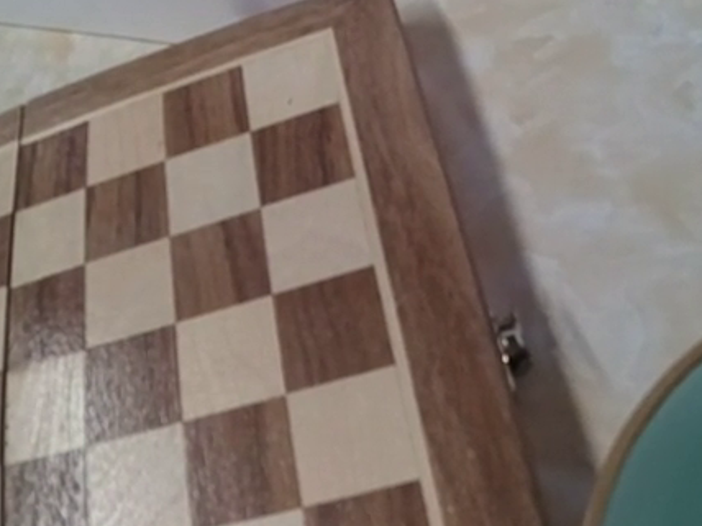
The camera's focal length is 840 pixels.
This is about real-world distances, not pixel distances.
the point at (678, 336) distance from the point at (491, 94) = 10.5 cm.
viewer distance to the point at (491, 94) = 27.7 cm.
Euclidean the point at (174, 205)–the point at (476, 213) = 9.4 cm.
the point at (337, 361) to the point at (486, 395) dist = 4.0 cm.
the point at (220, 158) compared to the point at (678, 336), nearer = The point at (678, 336).
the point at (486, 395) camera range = 20.1 cm.
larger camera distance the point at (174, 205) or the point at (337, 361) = The point at (174, 205).
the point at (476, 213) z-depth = 25.5 cm.
